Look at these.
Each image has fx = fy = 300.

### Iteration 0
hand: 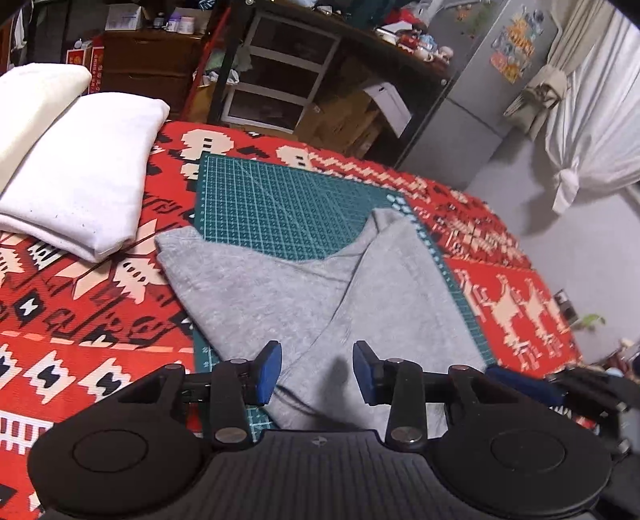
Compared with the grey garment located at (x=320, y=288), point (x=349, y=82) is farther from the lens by 105 centimetres.
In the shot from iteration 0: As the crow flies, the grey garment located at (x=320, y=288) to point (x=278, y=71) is 154 centimetres.

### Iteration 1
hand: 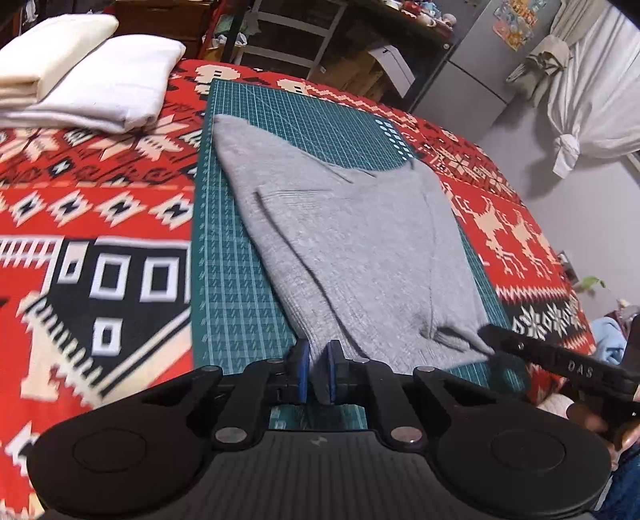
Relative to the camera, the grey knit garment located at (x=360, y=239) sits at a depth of 23 centimetres.
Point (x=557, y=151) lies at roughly 100 centimetres from the camera.

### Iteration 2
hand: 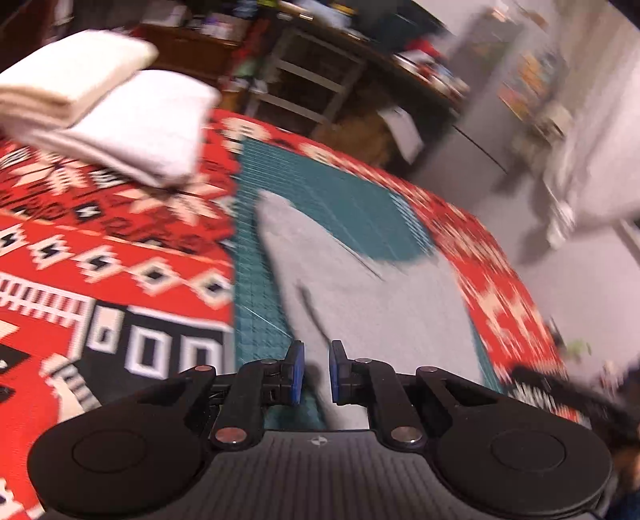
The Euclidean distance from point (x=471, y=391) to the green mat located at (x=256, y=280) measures 18 centimetres.
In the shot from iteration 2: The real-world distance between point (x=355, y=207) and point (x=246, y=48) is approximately 121 centimetres.
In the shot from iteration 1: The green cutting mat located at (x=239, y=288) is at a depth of 19 centimetres.
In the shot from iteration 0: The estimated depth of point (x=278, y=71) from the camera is 128 centimetres.
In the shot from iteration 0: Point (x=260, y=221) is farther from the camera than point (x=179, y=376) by 19 centimetres.
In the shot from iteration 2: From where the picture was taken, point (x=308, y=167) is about 41 centimetres away.
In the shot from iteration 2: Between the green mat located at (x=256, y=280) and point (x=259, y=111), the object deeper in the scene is point (x=259, y=111).
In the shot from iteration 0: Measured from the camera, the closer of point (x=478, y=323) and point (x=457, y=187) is point (x=478, y=323).
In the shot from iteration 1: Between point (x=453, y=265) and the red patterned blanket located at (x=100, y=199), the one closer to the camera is the red patterned blanket located at (x=100, y=199).
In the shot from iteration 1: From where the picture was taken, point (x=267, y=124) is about 31 centimetres away.
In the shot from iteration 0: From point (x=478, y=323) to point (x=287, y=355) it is 26 centimetres.
